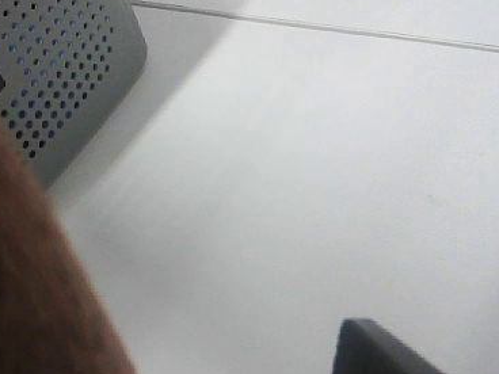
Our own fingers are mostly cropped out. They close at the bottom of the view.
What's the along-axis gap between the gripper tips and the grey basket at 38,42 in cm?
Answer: 27.0
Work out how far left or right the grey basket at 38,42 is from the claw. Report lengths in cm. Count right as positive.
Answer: -5.6
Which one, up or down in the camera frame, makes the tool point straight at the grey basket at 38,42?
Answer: up
